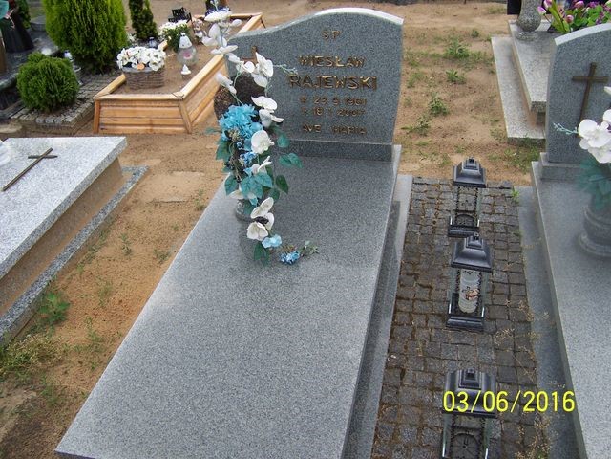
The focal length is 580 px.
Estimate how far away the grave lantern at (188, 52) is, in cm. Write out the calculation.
Opposite edges: (187, 35), (182, 64)
True size ≈ 22.0 cm
Size in pixels = √((187 - 182)² + (64 - 35)²) = 29 px
Distance = focal length × true size / size in pixels = 580 × 22.0 / 29 = 440.0 cm
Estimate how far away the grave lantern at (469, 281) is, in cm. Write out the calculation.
Opposite edges: (474, 233), (466, 329)
True size ≈ 36.8 cm
Size in pixels = √((474 - 466)² + (329 - 233)²) = 96 px
Distance = focal length × true size / size in pixels = 580 × 36.8 / 96 = 222.3 cm
